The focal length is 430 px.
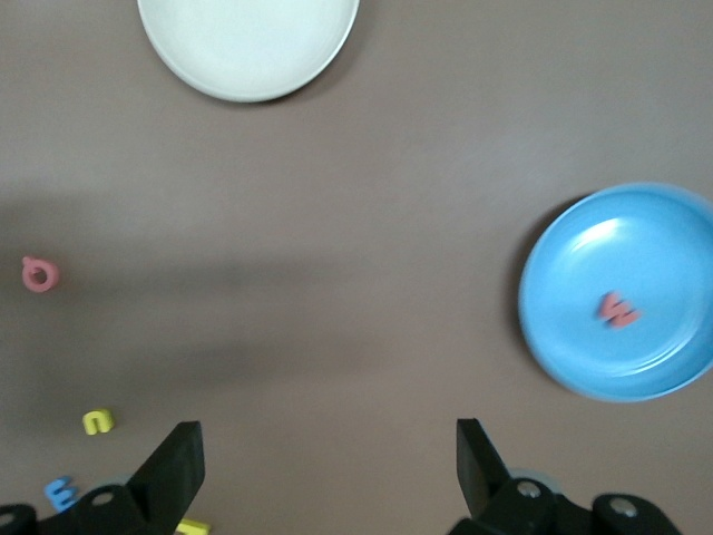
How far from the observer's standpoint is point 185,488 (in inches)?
5.23

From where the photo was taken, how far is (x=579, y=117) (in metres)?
0.40

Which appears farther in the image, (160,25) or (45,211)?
(45,211)

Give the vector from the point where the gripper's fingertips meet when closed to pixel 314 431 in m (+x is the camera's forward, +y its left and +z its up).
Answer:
(0.276, 0.034, -0.106)

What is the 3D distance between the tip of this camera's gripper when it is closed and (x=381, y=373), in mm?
272

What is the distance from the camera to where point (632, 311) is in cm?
40.4

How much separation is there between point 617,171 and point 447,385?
0.26 metres

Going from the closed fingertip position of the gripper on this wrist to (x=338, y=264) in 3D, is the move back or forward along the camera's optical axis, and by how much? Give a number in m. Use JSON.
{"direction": "forward", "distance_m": 0.256}

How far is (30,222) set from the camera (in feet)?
1.41

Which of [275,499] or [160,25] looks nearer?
[160,25]

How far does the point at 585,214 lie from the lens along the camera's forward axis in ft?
1.28

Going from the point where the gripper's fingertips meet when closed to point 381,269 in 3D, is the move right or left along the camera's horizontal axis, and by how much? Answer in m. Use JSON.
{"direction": "right", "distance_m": 0.033}

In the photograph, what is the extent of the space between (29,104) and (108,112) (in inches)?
3.11

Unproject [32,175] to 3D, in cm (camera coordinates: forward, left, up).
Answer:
(42.4, 32.4, 9.3)

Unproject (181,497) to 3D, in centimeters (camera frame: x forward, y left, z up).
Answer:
(13.0, 5.4, -6.9)

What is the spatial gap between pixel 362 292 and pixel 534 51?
0.27m

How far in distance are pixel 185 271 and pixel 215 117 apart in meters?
0.15

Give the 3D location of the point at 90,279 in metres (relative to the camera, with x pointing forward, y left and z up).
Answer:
(0.433, 0.271, -0.010)

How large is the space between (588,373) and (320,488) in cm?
29.1

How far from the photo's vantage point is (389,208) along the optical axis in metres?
0.41

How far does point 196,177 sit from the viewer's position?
41.7 centimetres

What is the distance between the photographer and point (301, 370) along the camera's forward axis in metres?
0.43

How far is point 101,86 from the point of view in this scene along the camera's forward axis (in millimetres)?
412

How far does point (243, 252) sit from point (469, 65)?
277 mm

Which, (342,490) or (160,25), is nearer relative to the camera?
(160,25)
